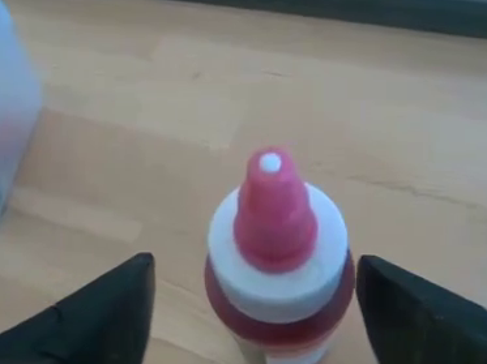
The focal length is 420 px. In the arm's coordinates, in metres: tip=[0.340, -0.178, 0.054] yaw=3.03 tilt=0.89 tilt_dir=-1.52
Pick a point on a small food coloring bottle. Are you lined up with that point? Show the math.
Small food coloring bottle: pixel (277, 269)
Where the gripper would land if lowered vertically: (258, 279)
Error right in the image ~ 0.007 m
Error up in the image ~ -0.009 m (as if seen from straight overhead; perspective puts the point's pixel above the landing spot)
Image right, in the arm's axes = (cos(yaw), sin(yaw)) = (cos(3.03), sin(3.03)) = (-0.994, 0.111)
Image up, in the arm's axes = (-sin(yaw), cos(yaw)) = (-0.111, -0.994)
Move = error right * image right + error up * image up = 0.007 * (-0.994, 0.111) + (-0.009) * (-0.111, -0.994) = (-0.006, 0.010) m
Target = tip + move = (0.340, -0.178) + (-0.006, 0.010) = (0.334, -0.168) m
Length of the move = sqrt((-0.006)**2 + 0.010**2) = 0.012 m
Lined up (within 0.02 m)? 0.012 < 0.02, so yes
